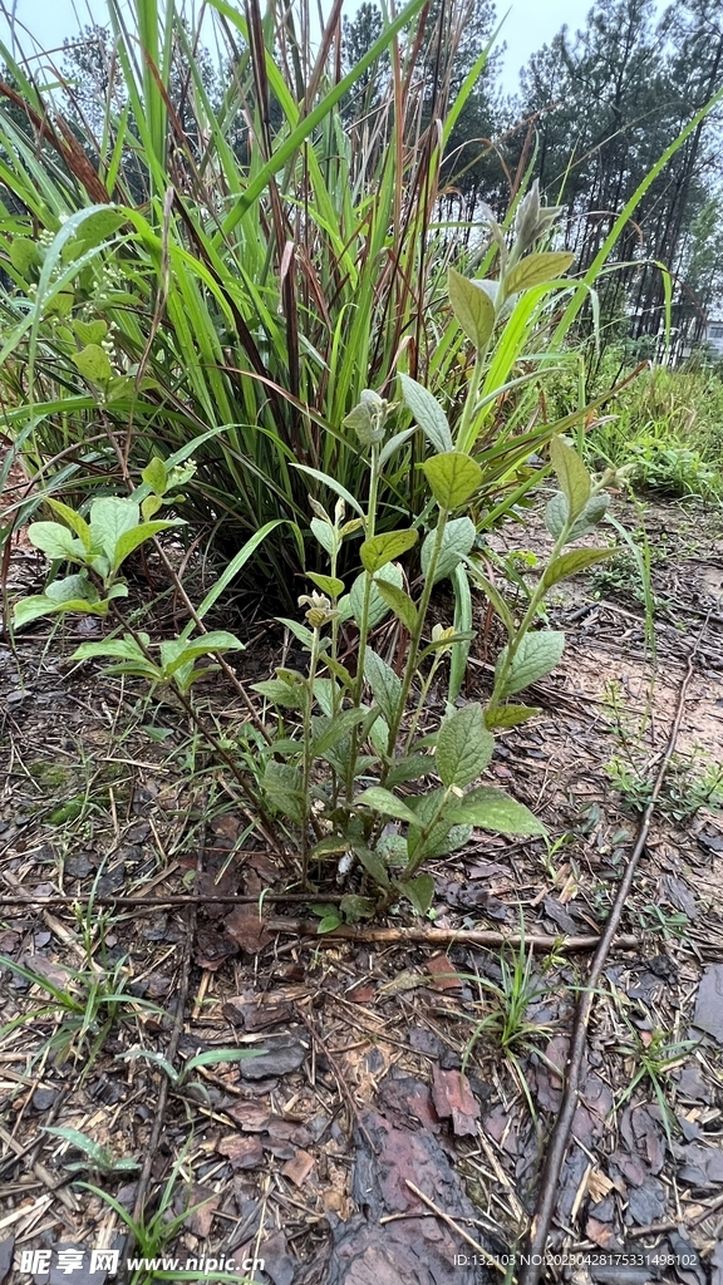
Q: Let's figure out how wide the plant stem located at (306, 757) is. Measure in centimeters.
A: 0.4cm
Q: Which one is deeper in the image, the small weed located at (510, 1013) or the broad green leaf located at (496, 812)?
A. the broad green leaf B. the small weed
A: B
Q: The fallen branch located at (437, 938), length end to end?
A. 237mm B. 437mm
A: A
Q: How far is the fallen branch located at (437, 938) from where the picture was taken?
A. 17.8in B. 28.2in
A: A
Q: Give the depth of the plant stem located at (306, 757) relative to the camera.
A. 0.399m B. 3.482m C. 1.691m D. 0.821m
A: A
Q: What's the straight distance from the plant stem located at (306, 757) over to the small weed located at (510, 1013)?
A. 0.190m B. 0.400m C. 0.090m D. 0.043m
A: A
